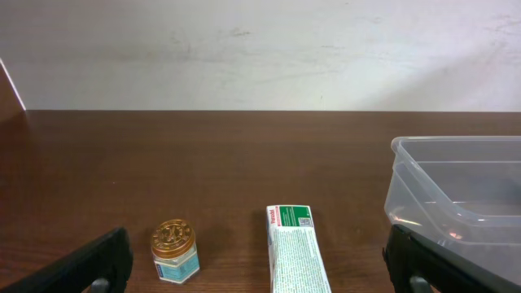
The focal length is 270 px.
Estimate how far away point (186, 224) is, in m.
0.256
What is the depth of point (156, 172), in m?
0.415
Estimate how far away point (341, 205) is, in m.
0.353
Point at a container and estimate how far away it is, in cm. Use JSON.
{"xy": [476, 199], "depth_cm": 35.4}
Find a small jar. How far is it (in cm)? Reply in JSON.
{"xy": [174, 248], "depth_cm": 23.5}
